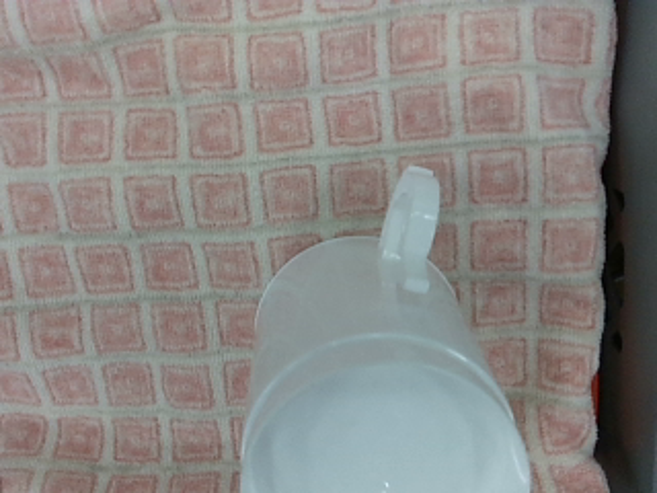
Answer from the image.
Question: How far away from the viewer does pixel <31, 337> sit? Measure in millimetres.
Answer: About 222 millimetres.

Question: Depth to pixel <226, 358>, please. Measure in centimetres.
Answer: Looks like 22.1 centimetres.

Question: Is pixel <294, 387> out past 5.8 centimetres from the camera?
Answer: Yes

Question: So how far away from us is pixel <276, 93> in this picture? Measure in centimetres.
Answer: 20.0 centimetres, roughly.

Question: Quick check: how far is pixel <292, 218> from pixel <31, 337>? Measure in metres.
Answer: Around 0.103 metres.

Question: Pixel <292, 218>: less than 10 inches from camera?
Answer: Yes

